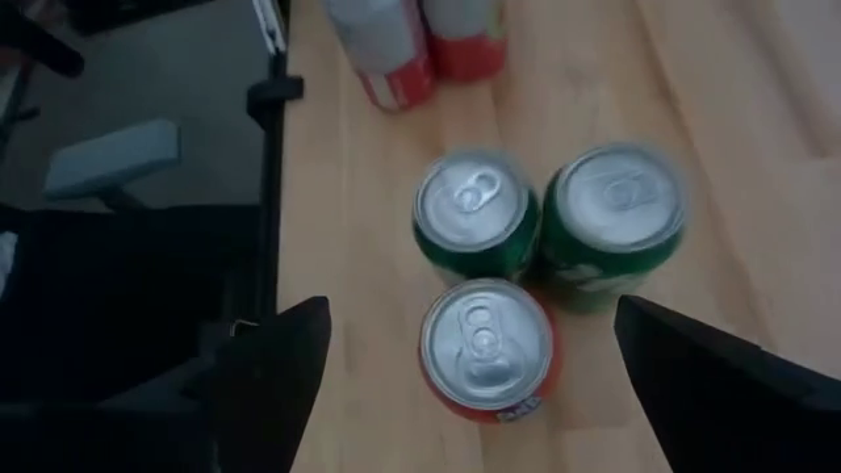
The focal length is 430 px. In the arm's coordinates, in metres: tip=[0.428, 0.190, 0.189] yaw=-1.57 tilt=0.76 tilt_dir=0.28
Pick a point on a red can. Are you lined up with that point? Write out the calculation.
Red can: pixel (486, 354)
Going straight down, the gripper lands at: (497, 347)
Error right in the picture ≈ -0.005 m
Error up in the picture ≈ -0.003 m
Picture right, in the arm's axes = (cos(yaw), sin(yaw)) = (cos(-1.57), sin(-1.57)) = (0.001, -1.000)
Picture up, in the arm's axes = (-sin(yaw), cos(yaw)) = (1.000, 0.001)
Move = error right * picture right + error up * picture up = -0.005 * (0.001, -1.000) + (-0.003) * (1.000, 0.001) = (-0.003, 0.005) m
Goal = tip + move = (0.428, 0.190) + (-0.003, 0.005) = (0.425, 0.195) m
Length of the move = sqrt((-0.003)^2 + 0.005^2) = 0.006 m
Lined up (within 0.02 m)? 0.006 < 0.02, so yes
